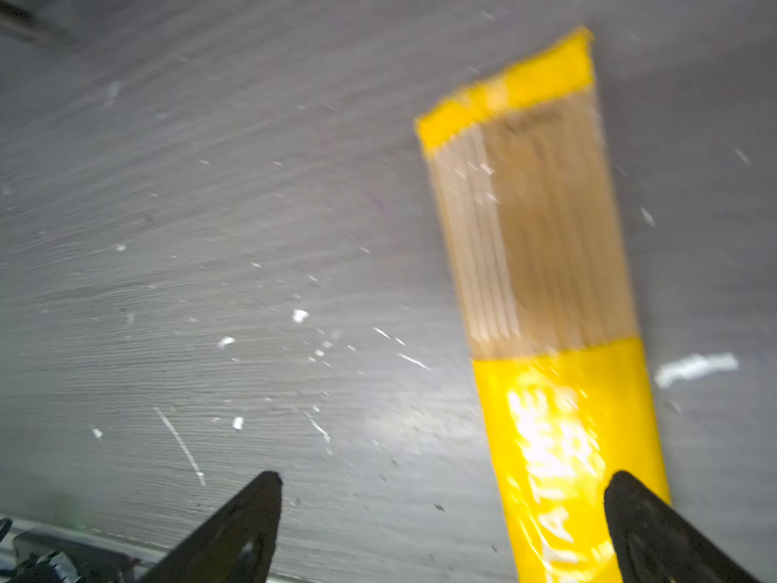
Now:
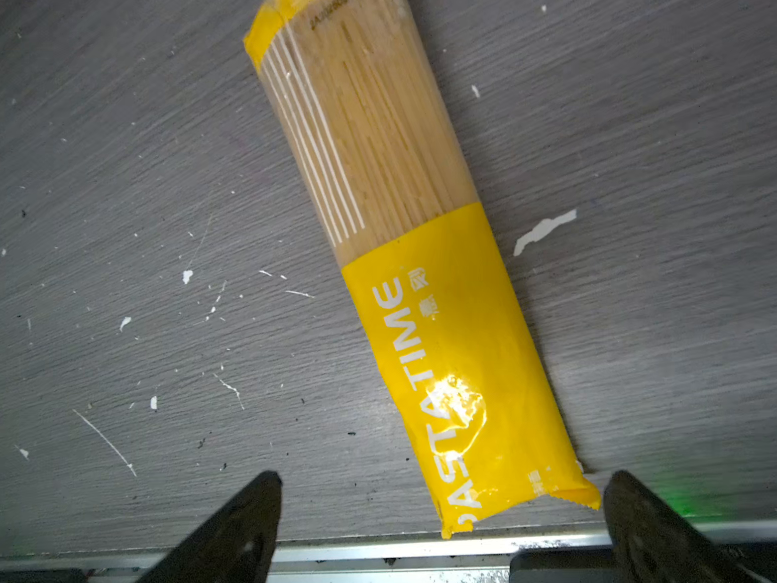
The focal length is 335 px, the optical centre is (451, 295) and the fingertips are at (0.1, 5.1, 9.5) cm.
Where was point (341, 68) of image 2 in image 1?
[525, 180]
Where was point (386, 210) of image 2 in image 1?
[543, 324]
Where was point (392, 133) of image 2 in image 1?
[568, 254]
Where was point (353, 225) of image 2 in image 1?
[505, 329]
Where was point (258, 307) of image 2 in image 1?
[367, 362]
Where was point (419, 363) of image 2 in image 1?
[549, 480]
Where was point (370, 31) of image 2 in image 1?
[565, 154]
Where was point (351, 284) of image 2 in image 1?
[484, 379]
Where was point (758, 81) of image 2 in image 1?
out of view
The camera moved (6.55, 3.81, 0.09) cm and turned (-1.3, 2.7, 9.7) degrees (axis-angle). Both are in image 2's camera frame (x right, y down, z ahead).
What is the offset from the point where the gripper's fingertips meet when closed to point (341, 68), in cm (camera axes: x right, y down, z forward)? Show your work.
In image 1: (525, 180)
Lens distortion: small
Corrected for the turn = (525, 180) rotated by (1.3, -2.7, -9.7) degrees = (488, 163)
Shift in x = 488 - 341 = 147 px
Pixels from centre = 488 - 451 = 37 px
Depth = (focal length * move right - pixels from centre * move ahead) / shift = (335 * 6.55 - 37 * 0.09) / 147 = (2194.25 - 3.33) / 147 = 2190.92 / 147 = 14.9 cm
Right of the camera: about -4.9 cm
Down from the camera: about -9.4 cm
Offset = (right, down, depth) - fingertips = (-4.9, -9.4, 14.9) - (0.1, 5.1, 9.5) = (-5.0, -14.5, 5.4) cm
If I closed now, would that point be between the fingertips? no
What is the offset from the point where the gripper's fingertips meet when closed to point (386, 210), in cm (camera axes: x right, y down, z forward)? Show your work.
In image 1: (543, 324)
Lens distortion: small
Corrected for the turn = (543, 324) rotated by (1.3, -2.7, -9.7) degrees = (529, 302)
Shift in x = 529 - 386 = 143 px
Pixels from centre = 529 - 451 = 78 px
Depth = (focal length * move right - pixels from centre * move ahead) / shift = (335 * 6.55 - 78 * 0.09) / 143 = (2194.25 - 7.02) / 143 = 2187.23 / 143 = 15.3 cm
Right of the camera: about -3.0 cm
Down from the camera: about -3.6 cm
Offset = (right, down, depth) - fingertips = (-3.0, -3.6, 15.3) - (0.1, 5.1, 9.5) = (-3.1, -8.7, 5.8) cm
If I closed now, would that point be between the fingertips? no
